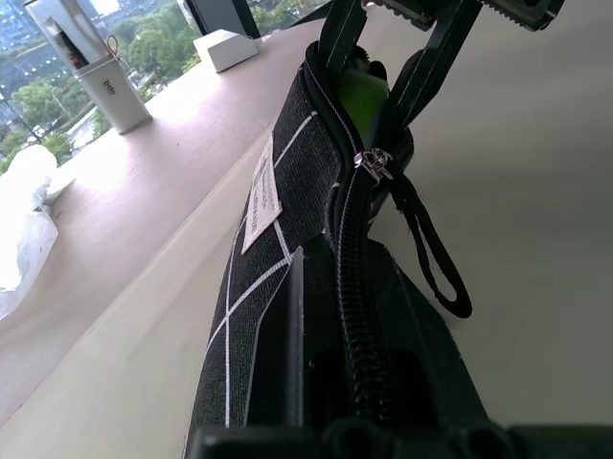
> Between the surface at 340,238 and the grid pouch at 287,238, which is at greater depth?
The grid pouch at 287,238, it's more distant.
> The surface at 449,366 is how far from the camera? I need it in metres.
About 0.06 metres from the camera.
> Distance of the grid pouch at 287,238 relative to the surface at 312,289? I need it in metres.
Close to 0.05 metres.
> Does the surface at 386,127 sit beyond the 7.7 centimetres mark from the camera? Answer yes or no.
Yes.
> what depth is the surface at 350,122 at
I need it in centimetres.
About 11 centimetres from the camera.
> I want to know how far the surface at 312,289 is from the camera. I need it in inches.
That's 3 inches.
